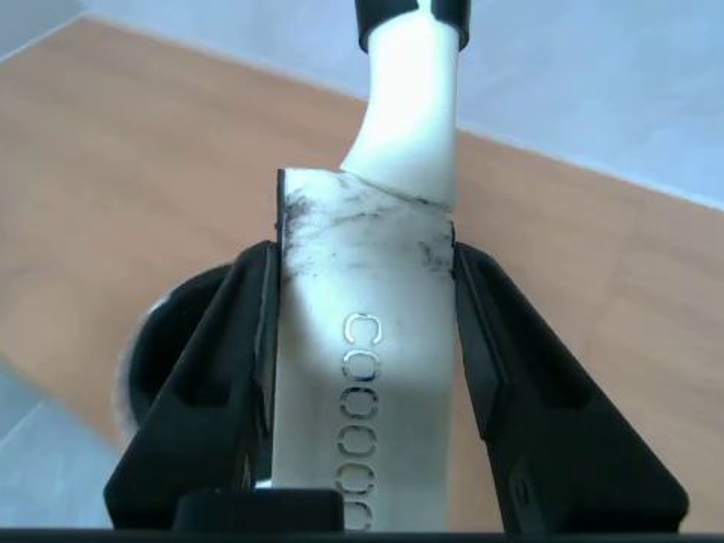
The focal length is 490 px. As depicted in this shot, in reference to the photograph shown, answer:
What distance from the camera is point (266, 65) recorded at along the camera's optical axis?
2.724 ft

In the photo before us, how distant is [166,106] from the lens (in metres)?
0.816

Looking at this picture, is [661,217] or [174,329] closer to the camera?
[174,329]

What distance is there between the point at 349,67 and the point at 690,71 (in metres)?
0.432

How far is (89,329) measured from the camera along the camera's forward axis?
536 mm

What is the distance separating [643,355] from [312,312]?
1.606 ft

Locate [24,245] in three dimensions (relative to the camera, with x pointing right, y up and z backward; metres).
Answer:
(-0.452, 0.035, -0.621)

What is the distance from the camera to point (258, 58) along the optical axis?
82.8 centimetres

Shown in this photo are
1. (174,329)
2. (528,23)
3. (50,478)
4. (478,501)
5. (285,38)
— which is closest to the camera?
(174,329)

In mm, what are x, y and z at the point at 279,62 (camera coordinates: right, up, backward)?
(-139, 351, -810)

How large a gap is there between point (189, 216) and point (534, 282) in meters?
0.443

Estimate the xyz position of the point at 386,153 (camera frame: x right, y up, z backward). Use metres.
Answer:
(0.007, 0.034, -0.140)

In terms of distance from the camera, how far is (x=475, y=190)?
2.126 feet

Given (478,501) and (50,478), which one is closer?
(478,501)

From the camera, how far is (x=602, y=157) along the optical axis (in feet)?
2.103

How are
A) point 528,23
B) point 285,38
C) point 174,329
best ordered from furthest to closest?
point 285,38 > point 528,23 > point 174,329

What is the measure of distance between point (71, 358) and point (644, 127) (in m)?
0.701

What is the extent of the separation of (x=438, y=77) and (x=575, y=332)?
44.9 centimetres

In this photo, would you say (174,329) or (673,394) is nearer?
(174,329)

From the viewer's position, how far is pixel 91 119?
0.799 meters

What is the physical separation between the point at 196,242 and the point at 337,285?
0.527m

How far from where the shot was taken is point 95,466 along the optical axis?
1.231 meters

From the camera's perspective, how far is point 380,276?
0.135m
